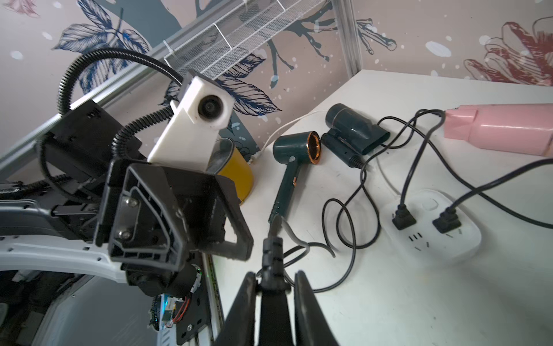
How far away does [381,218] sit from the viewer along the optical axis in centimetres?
31.2

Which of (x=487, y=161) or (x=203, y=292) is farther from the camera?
(x=203, y=292)

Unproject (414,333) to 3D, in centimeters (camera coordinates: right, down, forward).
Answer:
(17.0, 18.4, 23.6)

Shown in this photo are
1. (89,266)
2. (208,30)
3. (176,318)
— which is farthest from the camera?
(208,30)

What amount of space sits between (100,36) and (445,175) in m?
0.76

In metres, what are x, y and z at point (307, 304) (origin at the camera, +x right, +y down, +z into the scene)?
(0.012, 0.046, 0.072)

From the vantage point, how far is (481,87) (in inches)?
16.18

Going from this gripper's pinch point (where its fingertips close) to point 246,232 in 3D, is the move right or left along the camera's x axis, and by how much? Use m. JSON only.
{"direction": "left", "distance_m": 0.020}

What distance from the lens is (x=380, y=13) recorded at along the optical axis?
555 millimetres

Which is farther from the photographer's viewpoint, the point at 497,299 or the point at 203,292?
the point at 203,292

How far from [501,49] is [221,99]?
1.927 feet

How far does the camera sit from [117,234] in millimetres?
130

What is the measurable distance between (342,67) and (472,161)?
1.753 ft

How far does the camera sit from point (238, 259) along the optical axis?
13.9 centimetres

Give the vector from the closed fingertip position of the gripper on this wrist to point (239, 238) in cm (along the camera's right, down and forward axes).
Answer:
(-2.6, -0.6, 4.3)

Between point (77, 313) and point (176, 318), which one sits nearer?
point (176, 318)

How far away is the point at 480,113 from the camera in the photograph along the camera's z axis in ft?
1.00

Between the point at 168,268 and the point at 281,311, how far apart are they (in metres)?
0.07

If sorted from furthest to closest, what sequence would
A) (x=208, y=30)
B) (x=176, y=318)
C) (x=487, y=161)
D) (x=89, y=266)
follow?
(x=208, y=30)
(x=176, y=318)
(x=487, y=161)
(x=89, y=266)

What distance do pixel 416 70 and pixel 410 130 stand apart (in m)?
0.26

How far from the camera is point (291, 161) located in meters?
0.47

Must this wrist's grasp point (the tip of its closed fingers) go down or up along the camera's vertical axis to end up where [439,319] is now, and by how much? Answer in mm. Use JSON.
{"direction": "down", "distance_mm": 117}

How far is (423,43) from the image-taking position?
50.7 cm

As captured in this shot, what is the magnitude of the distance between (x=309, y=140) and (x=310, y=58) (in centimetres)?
34.5

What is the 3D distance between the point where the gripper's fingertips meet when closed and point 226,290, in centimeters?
35.7

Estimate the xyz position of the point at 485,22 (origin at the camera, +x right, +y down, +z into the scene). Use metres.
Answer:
(0.430, -0.281, 0.395)

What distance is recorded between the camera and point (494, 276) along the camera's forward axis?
0.770 ft
